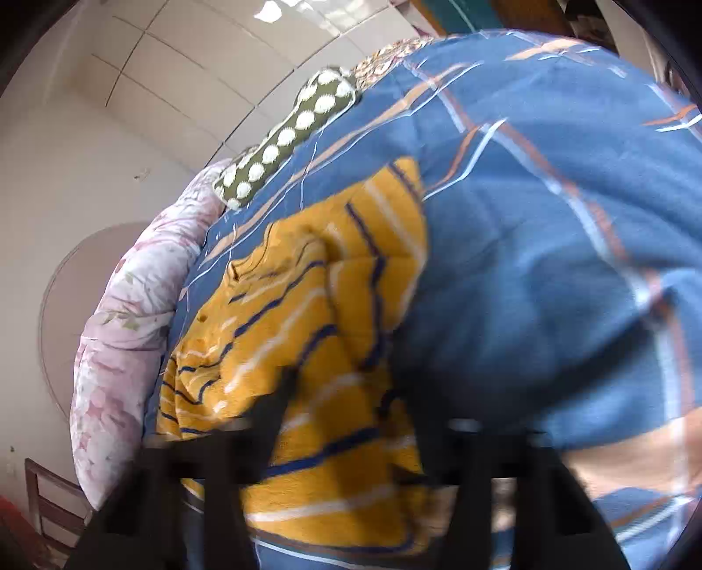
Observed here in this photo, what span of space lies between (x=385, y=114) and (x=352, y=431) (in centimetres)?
35.5

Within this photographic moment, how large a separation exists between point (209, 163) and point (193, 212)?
5.128 ft

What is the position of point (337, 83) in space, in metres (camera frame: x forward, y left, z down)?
(0.396, 0.020, -0.422)

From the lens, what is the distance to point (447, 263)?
0.135m

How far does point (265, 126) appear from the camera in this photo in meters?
1.664

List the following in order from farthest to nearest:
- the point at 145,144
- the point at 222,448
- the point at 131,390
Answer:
1. the point at 145,144
2. the point at 131,390
3. the point at 222,448

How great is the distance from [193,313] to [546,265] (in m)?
0.547

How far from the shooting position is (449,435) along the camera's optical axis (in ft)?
0.224

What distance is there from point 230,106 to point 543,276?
87.13 inches

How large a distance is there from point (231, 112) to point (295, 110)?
66.28 inches

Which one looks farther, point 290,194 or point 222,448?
point 290,194

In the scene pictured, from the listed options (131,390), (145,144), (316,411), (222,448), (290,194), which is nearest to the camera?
(222,448)

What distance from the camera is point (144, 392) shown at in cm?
45.9

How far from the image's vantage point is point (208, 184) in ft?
2.953

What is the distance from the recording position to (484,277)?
115 millimetres

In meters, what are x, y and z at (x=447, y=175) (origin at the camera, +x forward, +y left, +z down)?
(0.158, -0.067, -0.085)

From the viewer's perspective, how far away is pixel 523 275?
10.1 cm

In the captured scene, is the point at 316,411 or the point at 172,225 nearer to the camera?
the point at 316,411

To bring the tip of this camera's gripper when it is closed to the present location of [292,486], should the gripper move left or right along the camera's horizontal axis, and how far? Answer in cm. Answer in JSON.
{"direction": "left", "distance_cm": 2.0}

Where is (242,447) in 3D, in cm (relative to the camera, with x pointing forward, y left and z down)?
(6.9, 3.2, 4.5)

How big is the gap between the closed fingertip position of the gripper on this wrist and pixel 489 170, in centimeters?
14.1

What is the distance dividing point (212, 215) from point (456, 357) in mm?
930

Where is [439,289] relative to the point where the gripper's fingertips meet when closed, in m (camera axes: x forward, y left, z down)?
(0.002, -0.045, -0.042)

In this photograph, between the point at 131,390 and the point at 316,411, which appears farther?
the point at 131,390

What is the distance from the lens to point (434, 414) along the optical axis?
78 millimetres

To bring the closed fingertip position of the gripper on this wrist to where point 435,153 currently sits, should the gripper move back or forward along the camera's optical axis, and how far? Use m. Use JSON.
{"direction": "forward", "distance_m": 0.047}

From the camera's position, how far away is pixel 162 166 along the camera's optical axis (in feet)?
5.396
